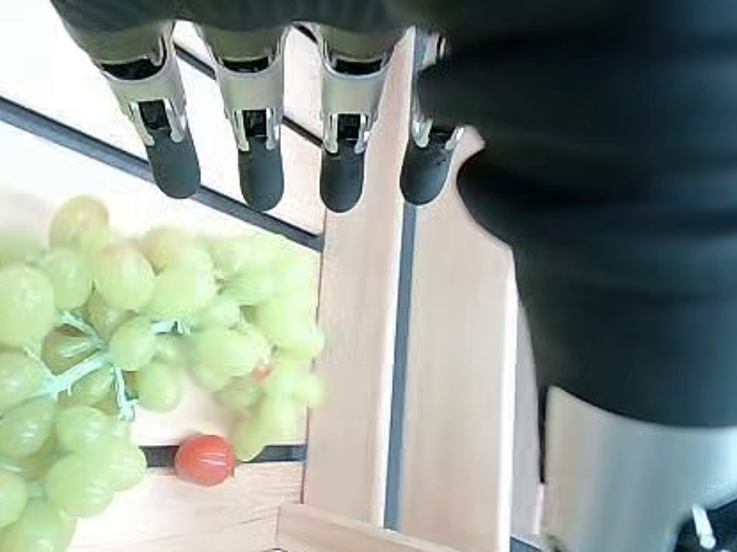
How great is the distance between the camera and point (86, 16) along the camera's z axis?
88 mm

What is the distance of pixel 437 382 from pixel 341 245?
110mm

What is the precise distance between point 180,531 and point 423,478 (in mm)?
137

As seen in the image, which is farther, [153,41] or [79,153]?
[79,153]

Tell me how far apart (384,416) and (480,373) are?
0.060 meters

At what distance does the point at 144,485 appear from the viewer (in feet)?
0.815

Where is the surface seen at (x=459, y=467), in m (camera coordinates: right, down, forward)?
(0.050, 0.105, 0.298)

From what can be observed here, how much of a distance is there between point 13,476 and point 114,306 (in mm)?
70

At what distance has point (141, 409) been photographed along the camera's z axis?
0.249m

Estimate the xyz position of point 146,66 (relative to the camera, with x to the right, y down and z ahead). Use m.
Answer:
(-0.048, -0.044, 0.125)

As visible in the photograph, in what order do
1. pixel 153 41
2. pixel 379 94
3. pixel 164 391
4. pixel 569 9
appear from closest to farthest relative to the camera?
pixel 569 9
pixel 153 41
pixel 379 94
pixel 164 391

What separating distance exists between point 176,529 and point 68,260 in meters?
0.147

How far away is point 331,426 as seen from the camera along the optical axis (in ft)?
1.092

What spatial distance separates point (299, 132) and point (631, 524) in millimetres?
329

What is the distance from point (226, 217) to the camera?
1.034ft

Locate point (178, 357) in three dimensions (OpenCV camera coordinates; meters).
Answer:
(-0.086, 0.036, 0.243)

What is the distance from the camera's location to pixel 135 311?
219mm

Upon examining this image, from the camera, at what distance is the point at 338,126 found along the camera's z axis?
0.162 metres

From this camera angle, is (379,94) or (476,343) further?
(476,343)

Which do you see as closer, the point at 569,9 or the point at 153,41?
the point at 569,9

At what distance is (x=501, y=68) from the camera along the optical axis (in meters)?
0.059

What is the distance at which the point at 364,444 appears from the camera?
1.037 ft

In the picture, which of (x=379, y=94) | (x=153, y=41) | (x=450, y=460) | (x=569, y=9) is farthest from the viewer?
(x=450, y=460)
